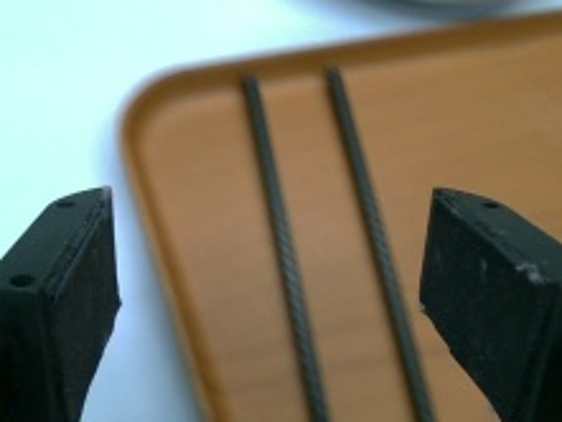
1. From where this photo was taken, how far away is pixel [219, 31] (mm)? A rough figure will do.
roughly 248 millimeters
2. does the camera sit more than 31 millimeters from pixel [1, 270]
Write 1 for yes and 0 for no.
1
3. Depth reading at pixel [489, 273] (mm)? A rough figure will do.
roughly 87 millimeters
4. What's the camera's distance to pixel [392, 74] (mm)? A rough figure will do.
roughly 245 millimeters
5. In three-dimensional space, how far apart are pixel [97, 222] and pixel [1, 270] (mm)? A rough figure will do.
roughly 21 millimeters
